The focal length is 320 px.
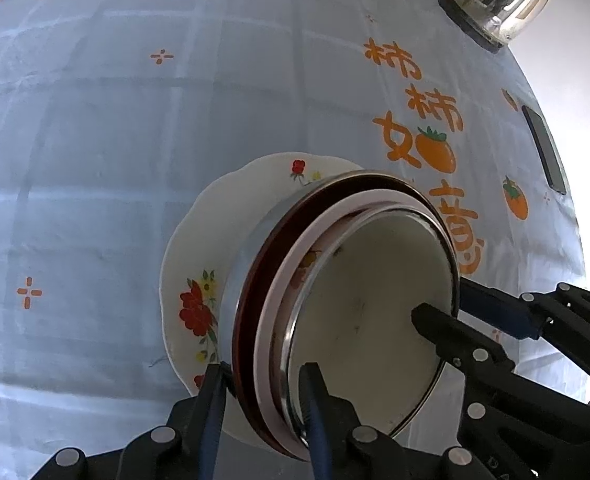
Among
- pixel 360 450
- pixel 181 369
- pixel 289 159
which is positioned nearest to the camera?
pixel 360 450

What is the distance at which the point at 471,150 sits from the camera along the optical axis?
13.03 inches

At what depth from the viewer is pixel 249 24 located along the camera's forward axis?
0.275 m

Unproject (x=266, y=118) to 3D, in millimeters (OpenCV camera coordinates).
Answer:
(-21, -99, 246)

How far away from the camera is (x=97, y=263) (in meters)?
0.177

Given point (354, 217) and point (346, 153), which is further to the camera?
point (346, 153)

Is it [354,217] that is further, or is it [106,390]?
[106,390]

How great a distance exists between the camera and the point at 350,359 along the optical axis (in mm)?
161

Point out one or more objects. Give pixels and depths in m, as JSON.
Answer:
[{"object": "white flowered plate", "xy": [203, 254], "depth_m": 0.167}]

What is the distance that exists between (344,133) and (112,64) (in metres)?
0.210

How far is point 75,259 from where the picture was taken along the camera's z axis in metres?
0.173

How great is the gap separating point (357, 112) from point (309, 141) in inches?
2.64

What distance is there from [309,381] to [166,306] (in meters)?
0.084

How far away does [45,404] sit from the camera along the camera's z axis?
5.52 inches

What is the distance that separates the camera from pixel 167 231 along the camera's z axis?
0.649ft

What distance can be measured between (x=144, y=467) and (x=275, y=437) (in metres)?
0.056

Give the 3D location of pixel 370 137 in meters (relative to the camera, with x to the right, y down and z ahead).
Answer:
(0.069, -0.093, 0.276)

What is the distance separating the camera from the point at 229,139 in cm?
23.0
